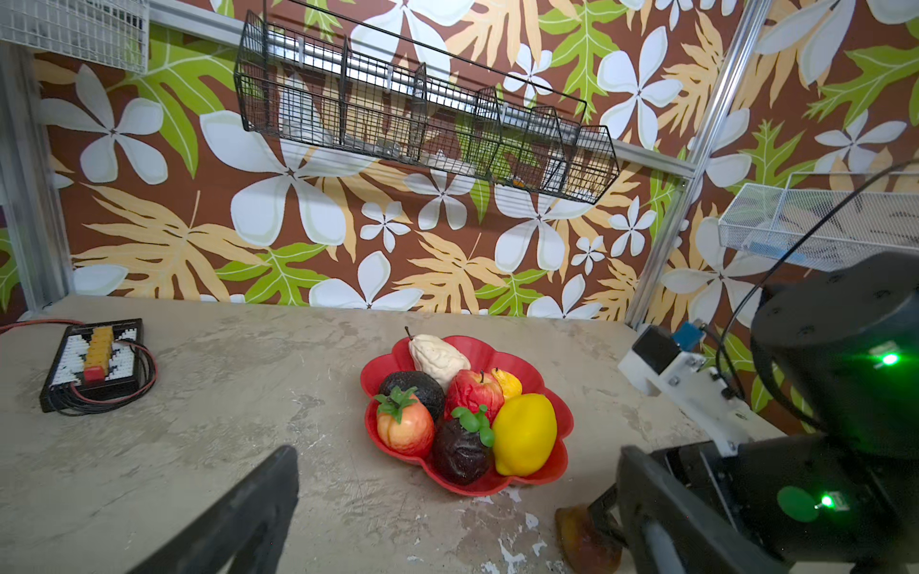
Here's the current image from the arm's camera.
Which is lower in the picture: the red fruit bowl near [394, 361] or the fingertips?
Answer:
the fingertips
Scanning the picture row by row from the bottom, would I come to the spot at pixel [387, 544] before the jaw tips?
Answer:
yep
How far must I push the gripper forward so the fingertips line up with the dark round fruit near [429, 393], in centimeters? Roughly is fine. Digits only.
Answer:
22
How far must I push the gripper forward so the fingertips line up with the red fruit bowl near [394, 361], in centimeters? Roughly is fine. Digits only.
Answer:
28
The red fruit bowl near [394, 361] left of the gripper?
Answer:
yep
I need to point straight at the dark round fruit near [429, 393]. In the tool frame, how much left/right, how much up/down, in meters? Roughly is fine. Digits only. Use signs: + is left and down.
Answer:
[+0.03, +0.19]
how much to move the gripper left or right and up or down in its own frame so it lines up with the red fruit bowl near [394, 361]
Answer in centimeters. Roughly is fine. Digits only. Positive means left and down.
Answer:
[+8, +19]
